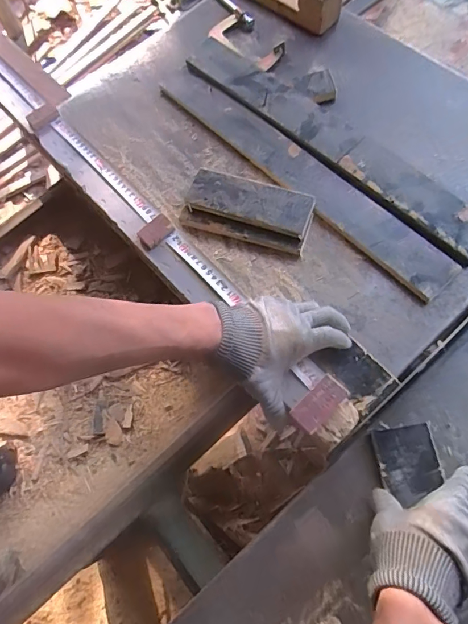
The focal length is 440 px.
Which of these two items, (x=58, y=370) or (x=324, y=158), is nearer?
(x=58, y=370)

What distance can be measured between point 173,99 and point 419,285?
49.8 cm

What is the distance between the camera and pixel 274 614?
1.554 ft

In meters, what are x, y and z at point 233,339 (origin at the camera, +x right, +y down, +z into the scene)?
(-0.001, 0.029, 0.456)

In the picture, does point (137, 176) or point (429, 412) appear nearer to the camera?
point (429, 412)

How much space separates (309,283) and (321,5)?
1.547 feet

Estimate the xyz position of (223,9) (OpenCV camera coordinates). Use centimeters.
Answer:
(-2.0, -54.9, 78.9)

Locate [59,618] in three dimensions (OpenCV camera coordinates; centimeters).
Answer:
(-45.6, 80.0, 113.5)

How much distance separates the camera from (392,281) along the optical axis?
58.8cm

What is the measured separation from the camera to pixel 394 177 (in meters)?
0.614

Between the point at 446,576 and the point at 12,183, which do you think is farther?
the point at 12,183

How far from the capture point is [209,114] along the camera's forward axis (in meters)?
0.705

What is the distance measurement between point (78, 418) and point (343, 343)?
1.292ft

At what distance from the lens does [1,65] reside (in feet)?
2.359

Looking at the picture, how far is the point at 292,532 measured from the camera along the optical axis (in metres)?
0.499

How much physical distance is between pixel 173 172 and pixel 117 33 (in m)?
1.499

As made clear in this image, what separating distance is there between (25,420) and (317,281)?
476 mm

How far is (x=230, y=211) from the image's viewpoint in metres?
0.623

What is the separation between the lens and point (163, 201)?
0.676 meters

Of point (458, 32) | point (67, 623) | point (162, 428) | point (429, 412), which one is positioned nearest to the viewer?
point (429, 412)

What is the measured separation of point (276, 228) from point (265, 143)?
0.158 meters

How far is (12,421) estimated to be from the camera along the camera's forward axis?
65.1cm

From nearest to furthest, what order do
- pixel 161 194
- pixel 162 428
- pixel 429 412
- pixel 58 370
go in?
pixel 58 370 < pixel 429 412 < pixel 162 428 < pixel 161 194
